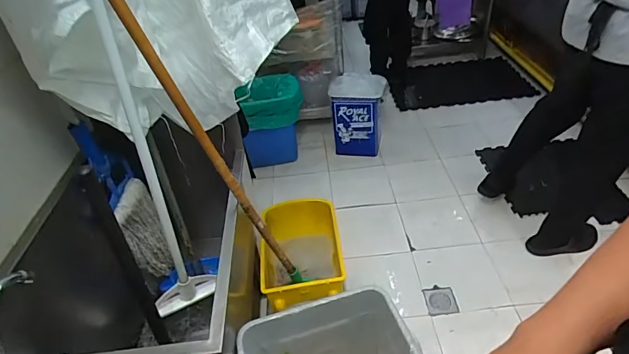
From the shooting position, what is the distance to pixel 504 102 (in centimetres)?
243.9

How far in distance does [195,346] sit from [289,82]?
5.105ft

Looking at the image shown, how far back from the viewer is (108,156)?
981 mm

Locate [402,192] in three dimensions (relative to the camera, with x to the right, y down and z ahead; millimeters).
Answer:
(418, 74, 1918)

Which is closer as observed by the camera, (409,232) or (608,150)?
(608,150)

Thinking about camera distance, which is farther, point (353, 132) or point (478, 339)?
point (353, 132)

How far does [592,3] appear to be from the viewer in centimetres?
108.7

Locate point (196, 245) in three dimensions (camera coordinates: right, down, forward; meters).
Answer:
(-0.395, 0.228, 1.355)

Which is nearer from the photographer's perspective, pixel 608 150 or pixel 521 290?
pixel 608 150

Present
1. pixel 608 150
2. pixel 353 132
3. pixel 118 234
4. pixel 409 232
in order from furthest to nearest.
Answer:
1. pixel 353 132
2. pixel 409 232
3. pixel 608 150
4. pixel 118 234

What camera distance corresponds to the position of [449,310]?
1.453m

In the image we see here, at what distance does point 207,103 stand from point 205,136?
0.111 metres

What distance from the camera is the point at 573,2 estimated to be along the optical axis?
3.729 feet

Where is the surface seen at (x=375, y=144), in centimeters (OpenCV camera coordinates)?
(31.6, -16.8, 210.6)

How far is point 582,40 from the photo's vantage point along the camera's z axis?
3.737 feet

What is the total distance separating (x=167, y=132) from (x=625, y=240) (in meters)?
0.921

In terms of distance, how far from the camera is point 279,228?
1.518m

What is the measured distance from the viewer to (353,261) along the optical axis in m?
1.637

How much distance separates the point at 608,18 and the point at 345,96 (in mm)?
1146

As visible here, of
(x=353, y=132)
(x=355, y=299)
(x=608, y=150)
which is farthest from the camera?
(x=353, y=132)

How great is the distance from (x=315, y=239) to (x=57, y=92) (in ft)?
3.331

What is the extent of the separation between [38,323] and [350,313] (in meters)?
0.767

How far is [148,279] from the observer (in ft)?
3.570
